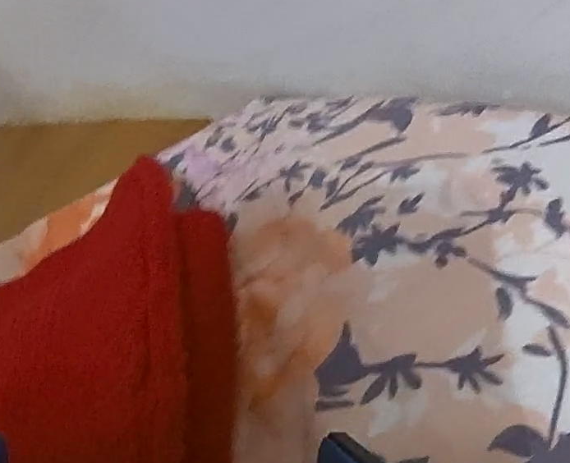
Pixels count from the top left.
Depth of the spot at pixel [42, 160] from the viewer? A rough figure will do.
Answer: 47 cm
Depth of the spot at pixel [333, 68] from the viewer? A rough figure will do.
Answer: 30 cm
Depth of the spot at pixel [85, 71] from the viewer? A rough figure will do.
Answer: 43 cm
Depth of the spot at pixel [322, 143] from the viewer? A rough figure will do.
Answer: 28 cm
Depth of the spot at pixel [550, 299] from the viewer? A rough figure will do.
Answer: 18 cm
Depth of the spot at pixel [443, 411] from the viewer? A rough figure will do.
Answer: 17 cm
